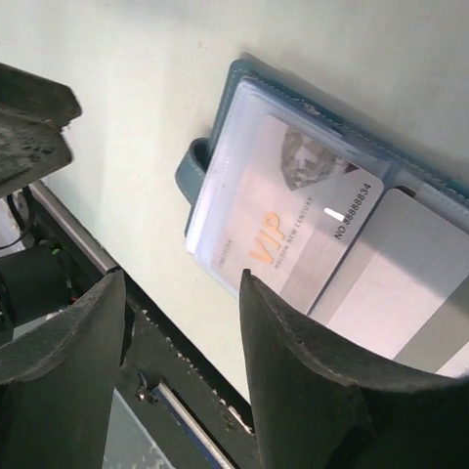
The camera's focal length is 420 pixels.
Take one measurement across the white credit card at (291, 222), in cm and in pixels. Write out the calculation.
Physical size: about 5.5 cm
Opposite edges: (236, 192), (345, 252)
Size in the image = sqrt((345 - 236)^2 + (252 - 192)^2) = 124 px
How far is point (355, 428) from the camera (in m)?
0.05
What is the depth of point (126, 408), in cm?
39.0
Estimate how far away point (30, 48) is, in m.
0.34
